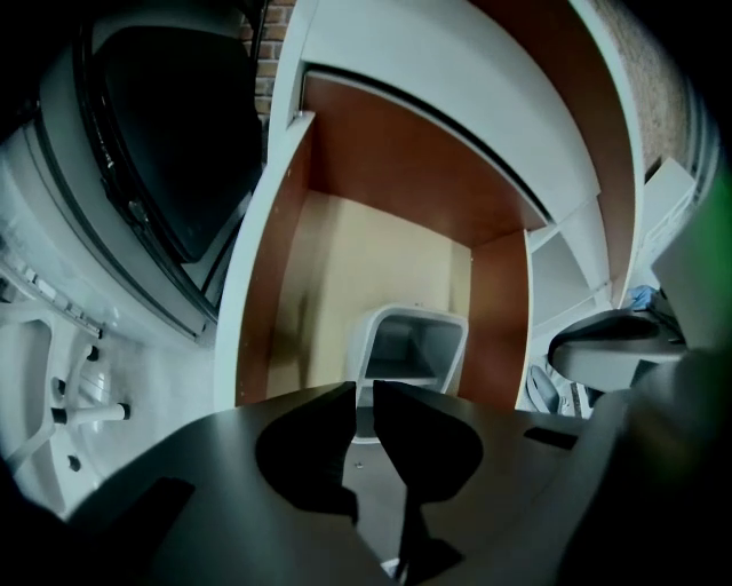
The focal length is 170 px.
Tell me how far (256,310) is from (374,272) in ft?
0.461

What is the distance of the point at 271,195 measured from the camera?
3.17 inches

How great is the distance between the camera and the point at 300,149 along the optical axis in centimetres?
9.6

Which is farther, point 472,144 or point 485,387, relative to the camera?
point 485,387

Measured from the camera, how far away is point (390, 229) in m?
0.220

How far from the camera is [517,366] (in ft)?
0.557

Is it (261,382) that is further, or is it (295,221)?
(295,221)

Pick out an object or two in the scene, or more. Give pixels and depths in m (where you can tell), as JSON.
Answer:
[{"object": "beige floor", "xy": [333, 264], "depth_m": 0.191}, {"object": "dark monitor", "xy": [159, 150]}, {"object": "white-grey bin", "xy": [406, 342], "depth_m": 0.204}]

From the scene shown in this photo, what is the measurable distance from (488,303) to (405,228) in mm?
169

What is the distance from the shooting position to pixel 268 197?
8.0 centimetres

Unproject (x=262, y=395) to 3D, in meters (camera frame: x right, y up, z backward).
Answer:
(-0.098, -0.097, -0.133)

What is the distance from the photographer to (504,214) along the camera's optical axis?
17.1 centimetres

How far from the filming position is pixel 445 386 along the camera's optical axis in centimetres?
14.3

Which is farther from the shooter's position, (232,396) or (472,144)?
(472,144)

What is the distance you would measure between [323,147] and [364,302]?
0.166 m

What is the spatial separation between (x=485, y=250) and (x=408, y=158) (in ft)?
0.657

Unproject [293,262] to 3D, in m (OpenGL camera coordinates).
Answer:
(-0.080, 0.032, -0.175)

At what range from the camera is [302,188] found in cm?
14.7
